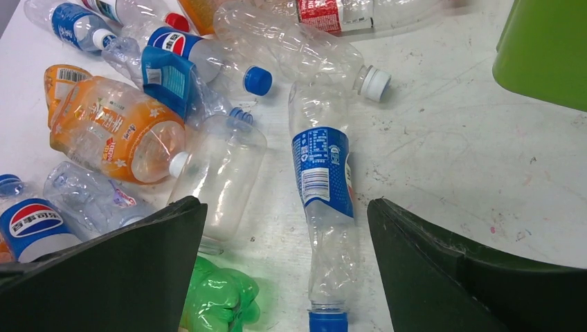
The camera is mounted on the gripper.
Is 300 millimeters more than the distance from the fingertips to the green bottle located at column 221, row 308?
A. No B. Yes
B
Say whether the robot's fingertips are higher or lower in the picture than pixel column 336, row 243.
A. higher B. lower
A
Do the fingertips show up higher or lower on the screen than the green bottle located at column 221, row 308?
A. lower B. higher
B
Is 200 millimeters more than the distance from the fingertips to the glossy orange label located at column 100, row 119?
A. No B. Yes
A
